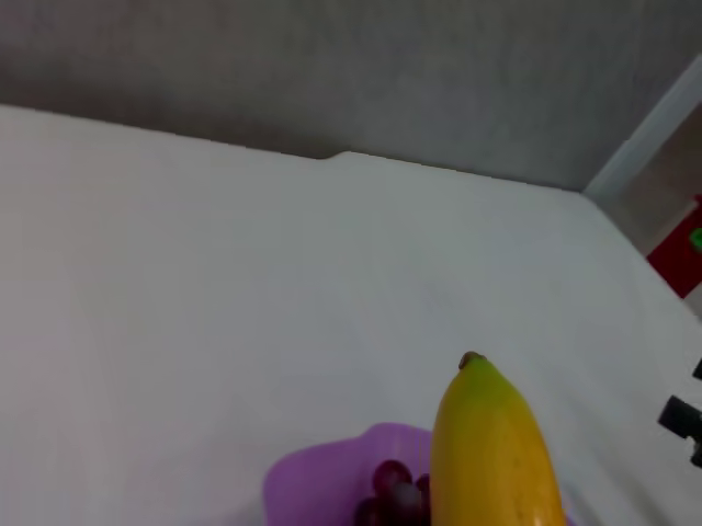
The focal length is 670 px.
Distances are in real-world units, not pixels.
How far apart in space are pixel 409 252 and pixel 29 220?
0.285 meters

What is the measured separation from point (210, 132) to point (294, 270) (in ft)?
0.607

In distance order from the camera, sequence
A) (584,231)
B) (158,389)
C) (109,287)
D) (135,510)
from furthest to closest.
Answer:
1. (584,231)
2. (109,287)
3. (158,389)
4. (135,510)

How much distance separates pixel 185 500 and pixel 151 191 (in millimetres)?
224

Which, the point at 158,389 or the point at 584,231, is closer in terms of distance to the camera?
the point at 158,389

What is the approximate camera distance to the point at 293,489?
1.049 ft

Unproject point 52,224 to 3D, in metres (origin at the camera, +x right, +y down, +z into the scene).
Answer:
(-0.168, -0.024, 0.389)

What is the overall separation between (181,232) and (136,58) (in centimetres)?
16.3

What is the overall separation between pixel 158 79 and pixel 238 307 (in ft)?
0.742

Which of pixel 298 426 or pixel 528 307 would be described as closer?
pixel 298 426

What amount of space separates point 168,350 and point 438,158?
0.419 metres

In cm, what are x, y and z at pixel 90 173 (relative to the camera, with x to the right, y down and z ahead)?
(-16.4, -6.0, 43.6)

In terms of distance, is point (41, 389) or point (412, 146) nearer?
point (41, 389)

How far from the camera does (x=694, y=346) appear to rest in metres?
0.662

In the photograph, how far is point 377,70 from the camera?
1.938 ft

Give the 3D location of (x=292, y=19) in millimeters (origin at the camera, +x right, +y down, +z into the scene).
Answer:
(-40, -194, 528)

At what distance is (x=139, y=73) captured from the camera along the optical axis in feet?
1.709

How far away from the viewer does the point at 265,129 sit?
59.6 cm

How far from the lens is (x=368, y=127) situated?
63.4 centimetres

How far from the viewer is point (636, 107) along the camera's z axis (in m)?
0.750

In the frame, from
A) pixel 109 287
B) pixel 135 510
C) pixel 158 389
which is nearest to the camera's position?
pixel 135 510

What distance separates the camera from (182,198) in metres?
0.462

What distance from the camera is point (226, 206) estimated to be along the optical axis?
47.9 cm
